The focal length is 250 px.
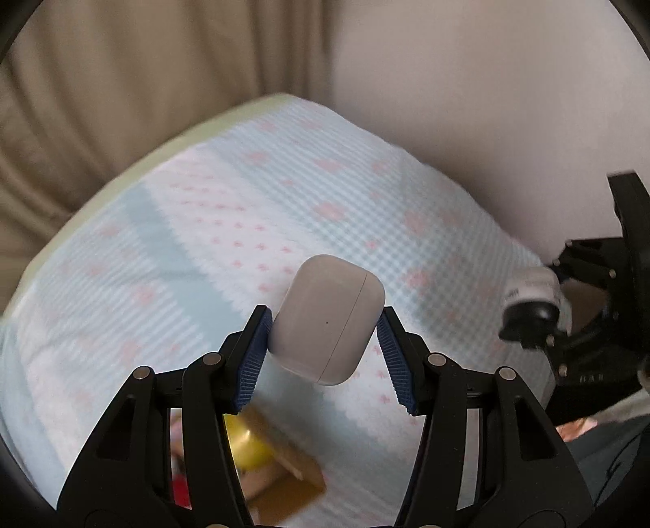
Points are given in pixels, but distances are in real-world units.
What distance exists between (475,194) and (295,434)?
694mm

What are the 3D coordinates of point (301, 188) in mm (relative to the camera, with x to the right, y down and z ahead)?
(-44, -115, 457)

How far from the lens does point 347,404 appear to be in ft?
0.944

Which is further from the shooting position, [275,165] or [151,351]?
[275,165]

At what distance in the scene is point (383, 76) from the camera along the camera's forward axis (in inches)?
22.22

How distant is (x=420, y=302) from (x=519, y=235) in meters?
0.462

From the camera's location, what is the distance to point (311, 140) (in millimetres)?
531

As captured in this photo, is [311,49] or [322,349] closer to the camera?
[322,349]

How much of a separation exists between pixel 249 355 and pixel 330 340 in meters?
0.031

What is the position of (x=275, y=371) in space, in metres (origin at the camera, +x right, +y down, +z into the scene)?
(-0.067, 0.163, 0.305)

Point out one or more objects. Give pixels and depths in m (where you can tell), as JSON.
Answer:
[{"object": "white earbud case", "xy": [327, 319], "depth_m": 0.096}, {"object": "box", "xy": [293, 483]}, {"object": "jar", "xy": [532, 291], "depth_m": 0.160}]

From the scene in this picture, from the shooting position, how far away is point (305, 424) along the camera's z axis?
27.0 centimetres

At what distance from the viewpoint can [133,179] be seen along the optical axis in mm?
439

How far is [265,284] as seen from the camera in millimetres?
364

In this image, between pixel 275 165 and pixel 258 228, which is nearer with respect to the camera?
pixel 258 228

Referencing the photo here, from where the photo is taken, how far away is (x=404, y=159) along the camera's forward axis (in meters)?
0.531

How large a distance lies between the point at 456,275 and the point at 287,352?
0.380m

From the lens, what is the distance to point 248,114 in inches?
22.49
